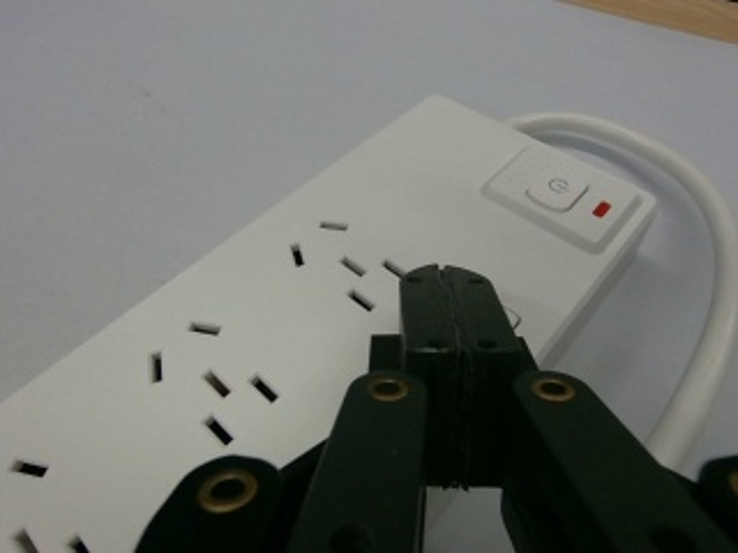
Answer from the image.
Work out how much farther the spot at pixel <199, 326> lies from the camera than the spot at pixel <437, 376> does. Answer: 1.8 in.
I'd like the distance from the camera to the switch near <566, 197>. Answer: 5.5 in.
Depth reading at the spot at pixel <162, 482>? Answer: 4.0 in.
What's the camera's distance to the spot at pixel <605, 408>? Answer: 2.6 in.
For this image, is the spot at pixel <273, 86> less than 20 in away from the camera? Answer: Yes.
How long would a straight line from the switch near <566, 197> to the spot at pixel <229, 97> be? Answer: 6.2 in.
